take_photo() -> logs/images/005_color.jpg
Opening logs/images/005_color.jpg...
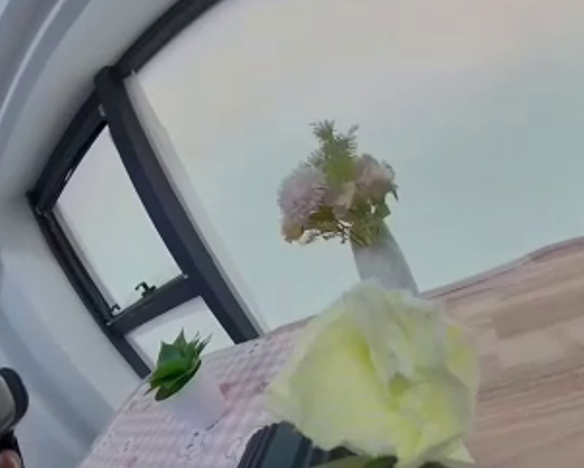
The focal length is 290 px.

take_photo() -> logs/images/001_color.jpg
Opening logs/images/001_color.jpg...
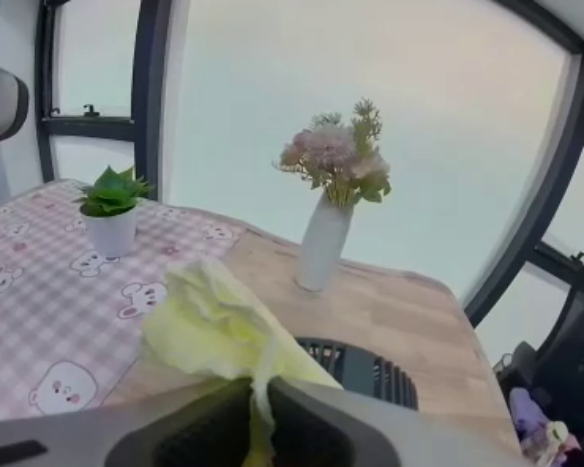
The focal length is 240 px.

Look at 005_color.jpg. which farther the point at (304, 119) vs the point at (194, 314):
the point at (194, 314)
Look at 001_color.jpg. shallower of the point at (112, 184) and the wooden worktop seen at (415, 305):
the point at (112, 184)
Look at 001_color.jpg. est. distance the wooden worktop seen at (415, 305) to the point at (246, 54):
101 centimetres
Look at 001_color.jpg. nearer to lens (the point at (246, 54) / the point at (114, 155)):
the point at (246, 54)
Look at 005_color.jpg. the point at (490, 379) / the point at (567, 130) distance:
85 centimetres
